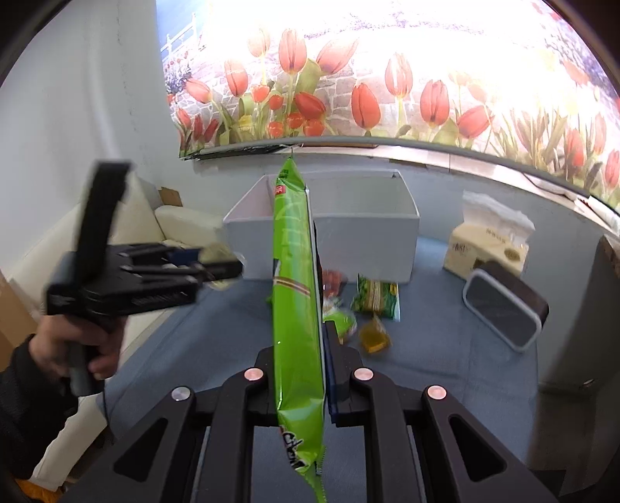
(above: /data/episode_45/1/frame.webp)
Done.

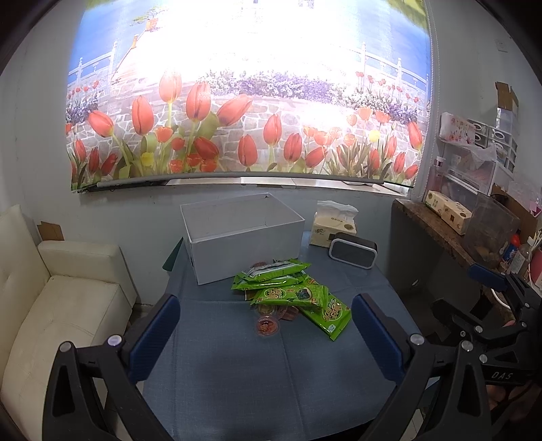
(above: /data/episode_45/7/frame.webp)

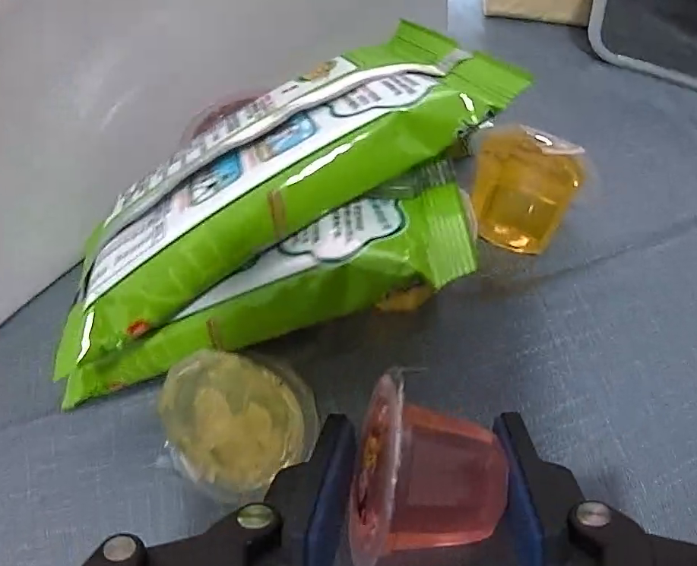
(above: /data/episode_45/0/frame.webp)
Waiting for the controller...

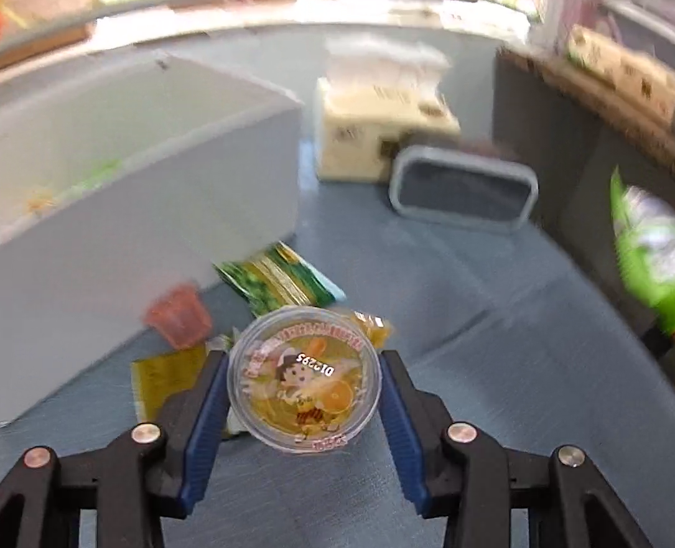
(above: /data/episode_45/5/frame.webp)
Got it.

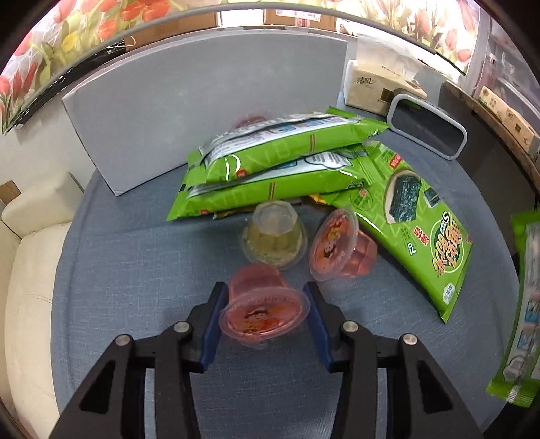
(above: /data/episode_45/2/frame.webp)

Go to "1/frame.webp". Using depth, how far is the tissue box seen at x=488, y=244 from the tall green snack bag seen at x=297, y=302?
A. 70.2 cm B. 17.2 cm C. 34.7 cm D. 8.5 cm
C
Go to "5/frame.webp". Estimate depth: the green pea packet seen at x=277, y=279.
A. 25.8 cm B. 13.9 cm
A
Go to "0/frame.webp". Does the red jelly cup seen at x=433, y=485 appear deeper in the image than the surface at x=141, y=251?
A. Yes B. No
B
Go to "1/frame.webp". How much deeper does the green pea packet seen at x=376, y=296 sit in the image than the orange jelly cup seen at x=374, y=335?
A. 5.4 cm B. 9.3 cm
A
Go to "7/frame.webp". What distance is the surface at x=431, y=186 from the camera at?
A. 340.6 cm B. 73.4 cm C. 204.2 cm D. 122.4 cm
B
